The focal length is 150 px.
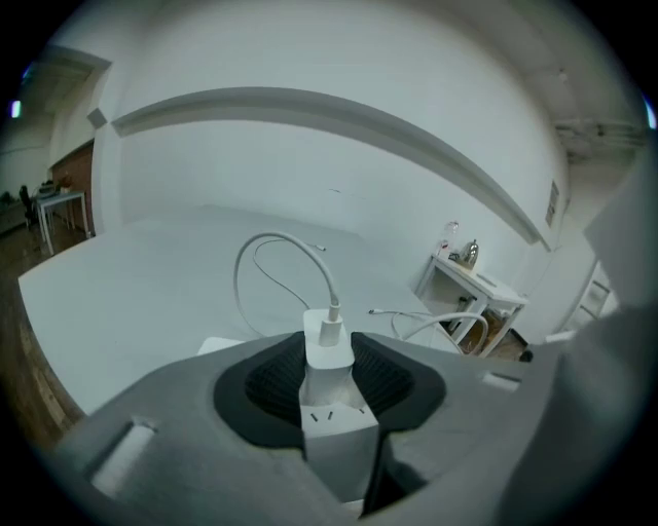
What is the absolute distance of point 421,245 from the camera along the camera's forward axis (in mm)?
1092

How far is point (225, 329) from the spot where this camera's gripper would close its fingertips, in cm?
16.7

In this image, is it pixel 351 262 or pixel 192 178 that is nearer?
pixel 351 262

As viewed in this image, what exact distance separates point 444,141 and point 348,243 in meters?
0.898

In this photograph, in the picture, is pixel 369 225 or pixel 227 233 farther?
pixel 369 225

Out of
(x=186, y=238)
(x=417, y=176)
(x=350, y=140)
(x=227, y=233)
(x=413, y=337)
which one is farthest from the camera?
(x=417, y=176)

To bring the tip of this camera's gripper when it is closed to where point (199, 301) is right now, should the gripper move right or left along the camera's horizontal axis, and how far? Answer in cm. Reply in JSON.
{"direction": "left", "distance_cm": 21.2}

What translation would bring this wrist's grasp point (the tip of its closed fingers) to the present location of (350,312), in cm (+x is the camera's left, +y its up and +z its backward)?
(-3.1, -4.2, -16.2)

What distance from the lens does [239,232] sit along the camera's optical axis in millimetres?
503

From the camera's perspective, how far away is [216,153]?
2.609 ft

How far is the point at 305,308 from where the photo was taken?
259 millimetres

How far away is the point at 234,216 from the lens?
0.695m

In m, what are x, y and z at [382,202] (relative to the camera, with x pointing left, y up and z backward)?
(-0.363, 0.389, -0.973)

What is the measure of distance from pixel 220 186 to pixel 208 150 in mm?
290

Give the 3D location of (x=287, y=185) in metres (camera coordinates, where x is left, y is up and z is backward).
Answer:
(0.264, 0.482, -0.916)

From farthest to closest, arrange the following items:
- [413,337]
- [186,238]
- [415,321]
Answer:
[186,238], [415,321], [413,337]

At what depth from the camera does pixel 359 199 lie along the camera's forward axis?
964 millimetres

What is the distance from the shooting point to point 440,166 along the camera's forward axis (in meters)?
0.864

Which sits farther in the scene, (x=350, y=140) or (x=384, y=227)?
(x=384, y=227)

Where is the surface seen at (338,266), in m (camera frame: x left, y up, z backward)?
(-0.029, -0.017, -0.443)

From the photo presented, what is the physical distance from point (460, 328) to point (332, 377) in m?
1.069

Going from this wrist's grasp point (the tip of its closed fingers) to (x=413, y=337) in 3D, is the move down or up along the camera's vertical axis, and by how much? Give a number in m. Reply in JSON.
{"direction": "down", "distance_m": 0.086}

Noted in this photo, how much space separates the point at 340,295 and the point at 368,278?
0.131 m

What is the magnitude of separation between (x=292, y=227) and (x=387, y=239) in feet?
2.254

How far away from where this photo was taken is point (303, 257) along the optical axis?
44.8 centimetres

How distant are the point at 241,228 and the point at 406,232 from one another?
1.043 m

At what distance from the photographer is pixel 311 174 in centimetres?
89.6
